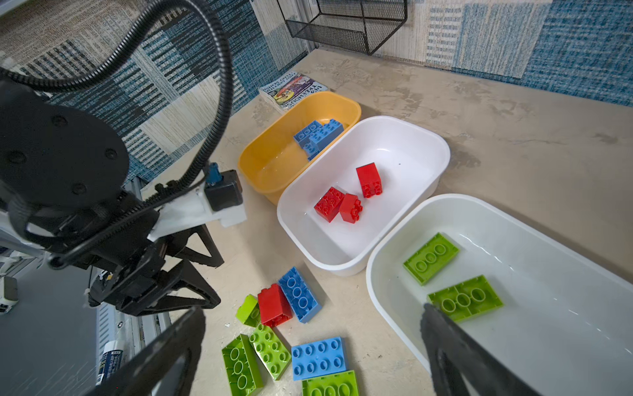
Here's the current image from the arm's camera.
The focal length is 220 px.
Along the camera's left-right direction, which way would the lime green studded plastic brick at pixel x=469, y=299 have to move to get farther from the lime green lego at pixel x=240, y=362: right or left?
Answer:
Right
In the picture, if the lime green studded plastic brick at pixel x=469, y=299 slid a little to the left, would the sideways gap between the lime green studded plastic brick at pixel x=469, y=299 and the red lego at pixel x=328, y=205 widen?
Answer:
No
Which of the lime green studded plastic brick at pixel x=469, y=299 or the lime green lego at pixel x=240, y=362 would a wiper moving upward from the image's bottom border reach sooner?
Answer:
The lime green lego
